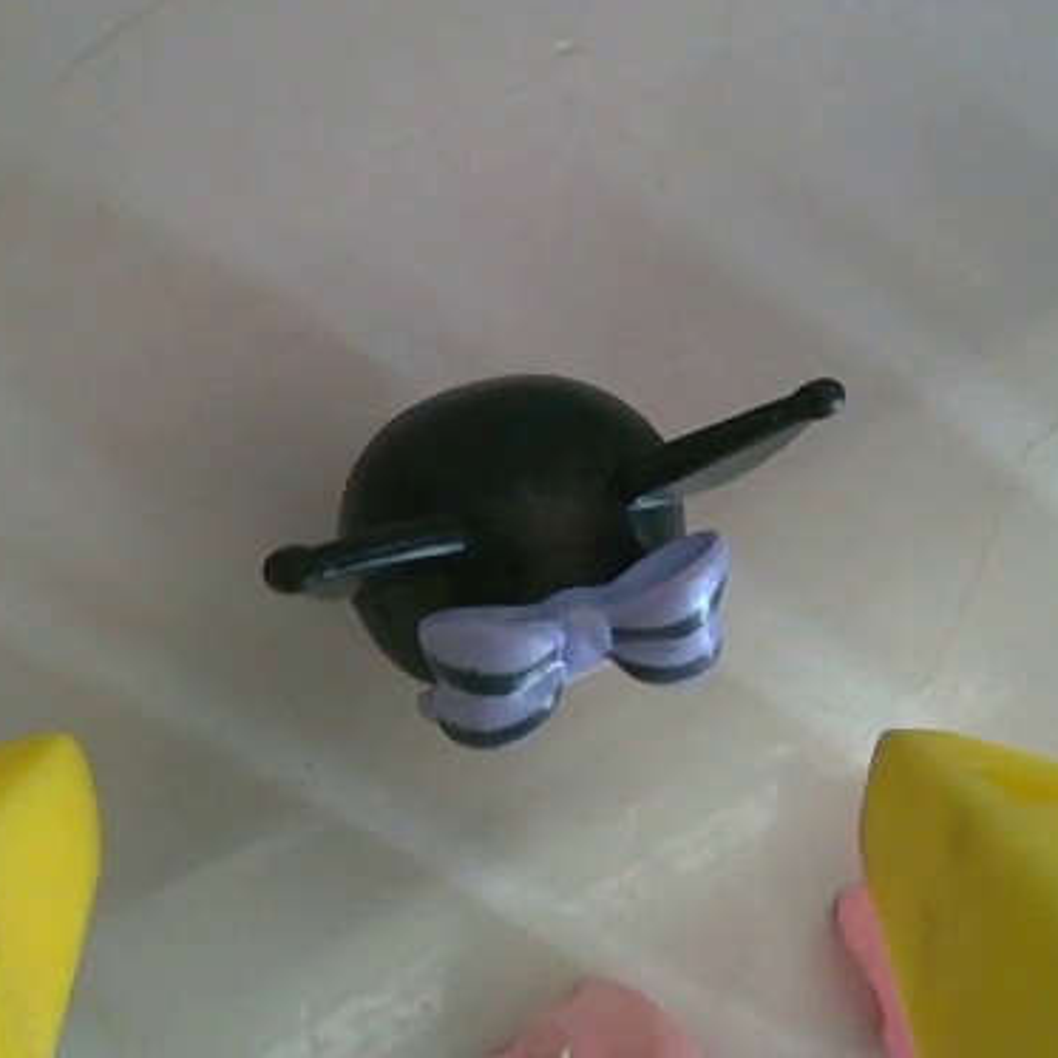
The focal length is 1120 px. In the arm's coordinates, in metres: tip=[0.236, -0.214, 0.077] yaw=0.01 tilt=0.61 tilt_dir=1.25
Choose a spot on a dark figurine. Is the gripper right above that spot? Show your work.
Dark figurine: pixel (520, 554)
Going straight down, the gripper lands at: (455, 765)
Offset right in the image ≈ 0.006 m
Offset up in the image ≈ 0.020 m
Image right, in the arm's axes = (cos(yaw), sin(yaw)) = (cos(0.01), sin(0.01)) = (1.000, 0.010)
Image up, in the arm's axes = (-sin(yaw), cos(yaw)) = (-0.010, 1.000)
Move = offset right × image right + offset up × image up = 0.006 × (1.000, 0.010) + 0.020 × (-0.010, 1.000) = (0.006, 0.020) m
New position = tip + move = (0.236, -0.214) + (0.006, 0.020) = (0.242, -0.194) m
Length of the move = √(0.006² + 0.020²) = 0.021 m
Lined up (within 0.02 m)? 0.021 ≥ 0.02, so no
